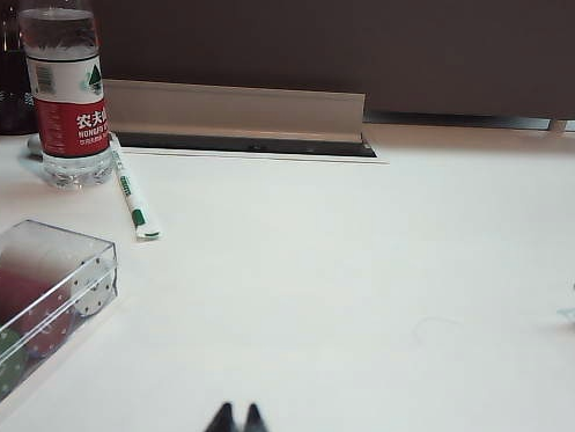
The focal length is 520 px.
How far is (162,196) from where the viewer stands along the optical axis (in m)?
0.517

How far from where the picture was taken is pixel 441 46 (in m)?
0.704

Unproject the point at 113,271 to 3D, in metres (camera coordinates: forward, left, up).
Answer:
(0.361, 0.119, -0.038)

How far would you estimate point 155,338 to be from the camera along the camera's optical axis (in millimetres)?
339

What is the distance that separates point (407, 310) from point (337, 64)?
42.1cm

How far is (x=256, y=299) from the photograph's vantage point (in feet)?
1.256

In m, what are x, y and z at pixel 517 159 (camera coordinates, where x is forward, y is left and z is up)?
(0.682, -0.298, 0.073)

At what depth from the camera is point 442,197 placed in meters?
0.562

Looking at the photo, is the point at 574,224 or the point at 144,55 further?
the point at 144,55

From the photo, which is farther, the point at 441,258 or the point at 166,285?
the point at 441,258

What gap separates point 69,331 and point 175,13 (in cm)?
45.6

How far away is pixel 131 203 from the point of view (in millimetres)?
489

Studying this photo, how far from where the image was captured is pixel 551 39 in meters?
0.712

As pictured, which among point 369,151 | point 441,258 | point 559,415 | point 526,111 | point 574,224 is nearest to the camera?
point 559,415

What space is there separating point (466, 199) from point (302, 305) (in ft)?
0.880

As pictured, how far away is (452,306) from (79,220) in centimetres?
32.1

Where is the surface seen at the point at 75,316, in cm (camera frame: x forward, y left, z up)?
(33.5, 13.4, -6.4)

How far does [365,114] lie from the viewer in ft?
2.636

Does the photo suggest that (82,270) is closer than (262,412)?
No

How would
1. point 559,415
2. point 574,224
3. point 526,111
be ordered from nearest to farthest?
point 559,415 → point 574,224 → point 526,111

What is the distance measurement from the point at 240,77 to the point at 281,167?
0.558 feet

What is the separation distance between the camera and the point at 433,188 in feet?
1.912

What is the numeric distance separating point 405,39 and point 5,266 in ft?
1.828
